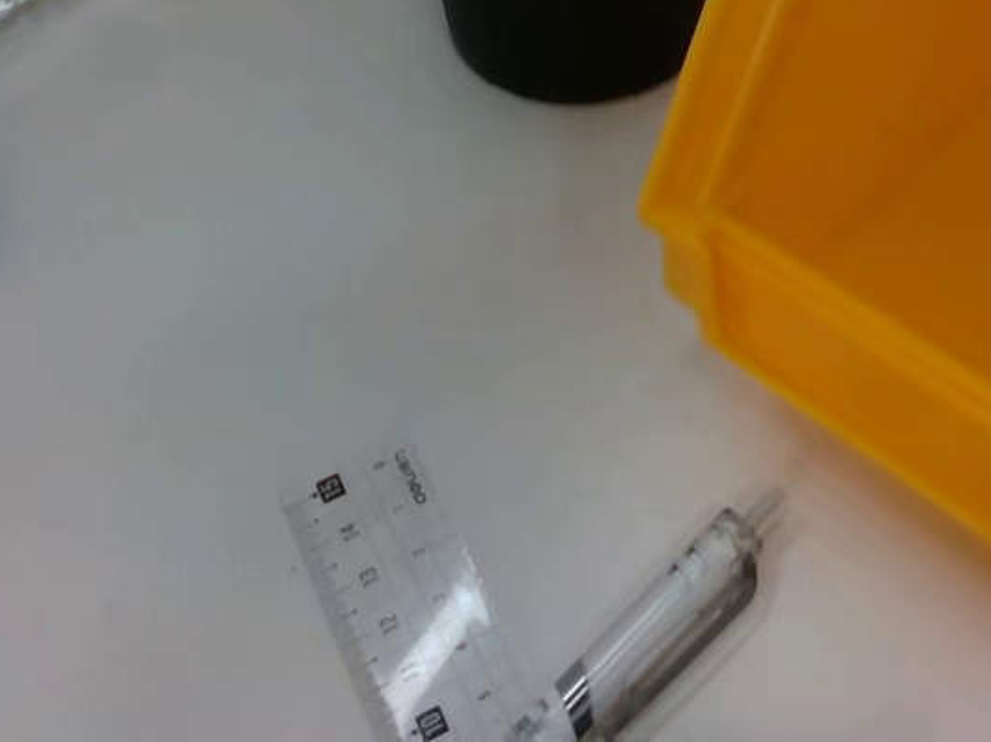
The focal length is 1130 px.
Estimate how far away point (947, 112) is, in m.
0.272
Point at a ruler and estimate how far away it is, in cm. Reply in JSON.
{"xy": [405, 603], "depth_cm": 23.7}
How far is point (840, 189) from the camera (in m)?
0.249
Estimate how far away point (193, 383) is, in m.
0.274
